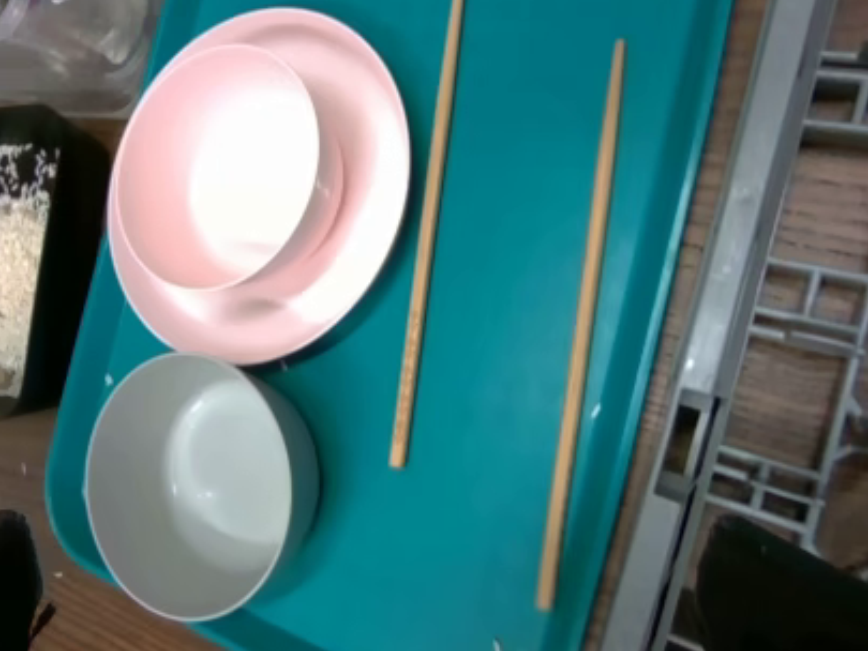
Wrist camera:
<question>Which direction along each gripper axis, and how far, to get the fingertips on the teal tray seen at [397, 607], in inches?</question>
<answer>Right by 0.5 in / down by 7.4 in / forward by 6.1 in.</answer>
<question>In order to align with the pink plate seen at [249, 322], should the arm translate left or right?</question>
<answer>Left.</answer>
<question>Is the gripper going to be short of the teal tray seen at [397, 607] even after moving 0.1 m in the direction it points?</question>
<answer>Yes.</answer>
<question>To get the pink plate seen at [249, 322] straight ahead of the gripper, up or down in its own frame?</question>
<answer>Down.</answer>
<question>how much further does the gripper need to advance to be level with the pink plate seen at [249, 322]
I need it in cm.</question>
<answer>About 24.5 cm.</answer>
